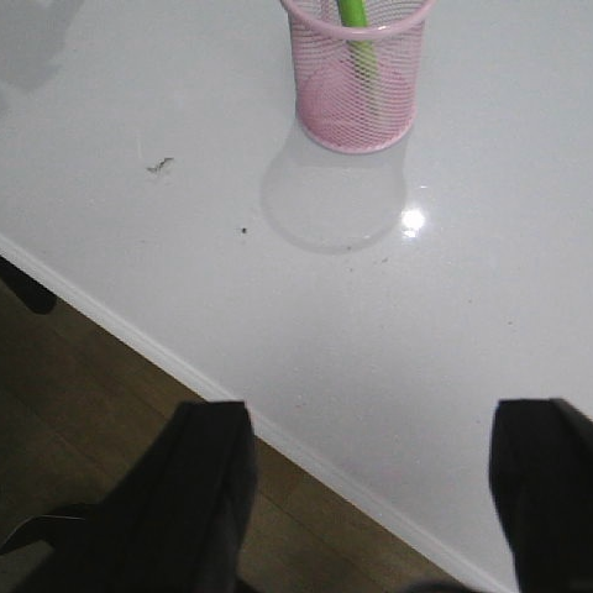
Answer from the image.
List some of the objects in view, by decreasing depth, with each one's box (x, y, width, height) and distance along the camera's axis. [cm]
1. pink mesh pen holder: [280, 0, 155, 153], 34.8 cm
2. green pen: [336, 0, 43, 115], 34.3 cm
3. black object: [15, 403, 241, 190], 8.0 cm

